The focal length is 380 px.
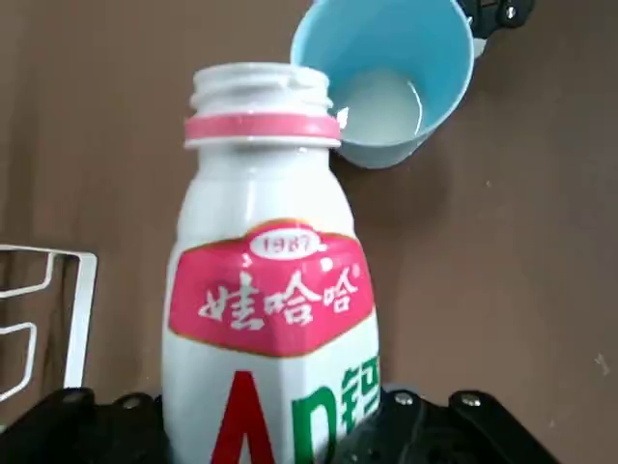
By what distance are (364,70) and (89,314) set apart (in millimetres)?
244

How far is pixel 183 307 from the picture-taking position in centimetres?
7.9

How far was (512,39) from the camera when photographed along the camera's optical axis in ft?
0.753

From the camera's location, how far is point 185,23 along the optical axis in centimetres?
26.4

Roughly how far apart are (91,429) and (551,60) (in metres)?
0.287

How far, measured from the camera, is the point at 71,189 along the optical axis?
0.270 meters

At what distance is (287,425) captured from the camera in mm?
77

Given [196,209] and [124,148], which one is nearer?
[196,209]

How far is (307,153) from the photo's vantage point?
84mm

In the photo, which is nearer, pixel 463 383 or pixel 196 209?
pixel 196 209

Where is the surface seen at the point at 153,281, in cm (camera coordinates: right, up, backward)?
(-10.8, -3.0, -25.6)

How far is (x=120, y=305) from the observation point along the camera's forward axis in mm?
259

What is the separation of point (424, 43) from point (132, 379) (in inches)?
10.69

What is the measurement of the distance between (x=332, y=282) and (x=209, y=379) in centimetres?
3.3

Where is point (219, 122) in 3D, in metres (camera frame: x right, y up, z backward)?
(-0.020, 0.025, -0.081)

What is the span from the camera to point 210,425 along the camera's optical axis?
0.261ft

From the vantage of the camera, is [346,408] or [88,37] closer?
[346,408]
